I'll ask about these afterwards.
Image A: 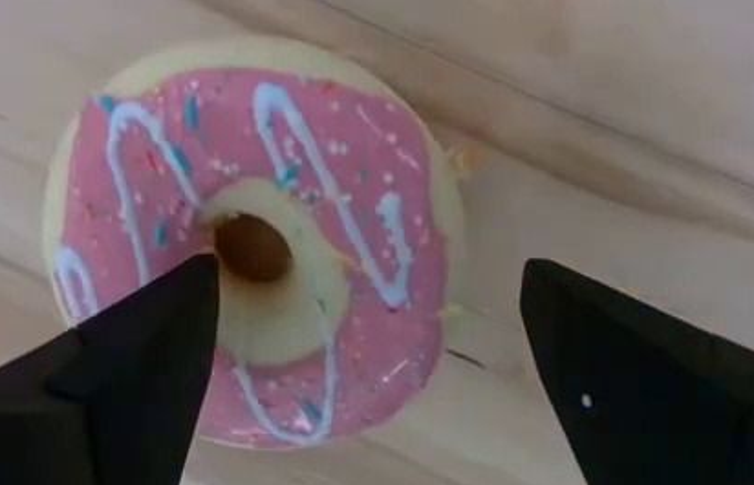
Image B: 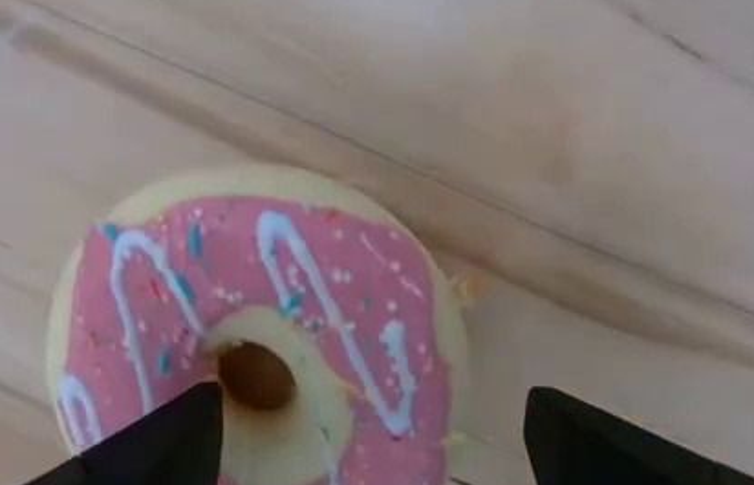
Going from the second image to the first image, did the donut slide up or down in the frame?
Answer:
up
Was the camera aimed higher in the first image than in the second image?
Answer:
no
